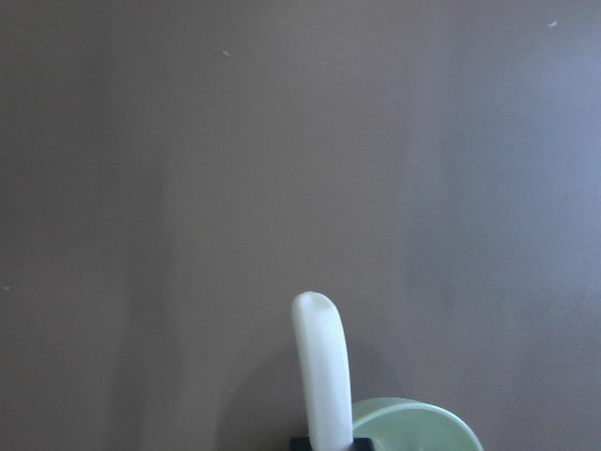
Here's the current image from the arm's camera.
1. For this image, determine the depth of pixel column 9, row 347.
Around 22.4 centimetres.
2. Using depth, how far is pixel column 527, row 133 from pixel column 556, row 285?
12.6 centimetres
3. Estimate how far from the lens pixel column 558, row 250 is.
Looks like 36.0 centimetres.
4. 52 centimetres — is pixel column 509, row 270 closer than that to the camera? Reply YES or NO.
YES
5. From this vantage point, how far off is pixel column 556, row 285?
The camera is 35.9 centimetres from pixel column 556, row 285.
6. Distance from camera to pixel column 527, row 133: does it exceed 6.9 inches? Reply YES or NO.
YES
